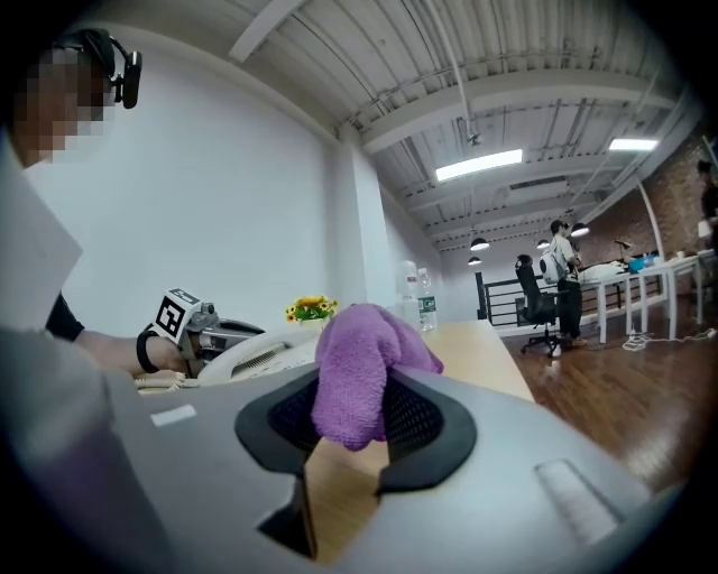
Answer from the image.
- Say which is more distant from the camera: the spot at [467, 252] or the cloth at [359, 359].
- The spot at [467, 252].
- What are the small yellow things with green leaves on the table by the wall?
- Yellow flowers
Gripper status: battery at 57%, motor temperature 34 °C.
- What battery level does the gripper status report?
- The status reports a battery level of 57%.
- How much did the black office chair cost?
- The photo can't show what the chair cost, so I can't tell.
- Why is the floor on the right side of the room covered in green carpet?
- The floor there isn't green carpet; it is a shiny brown wood-look floor.
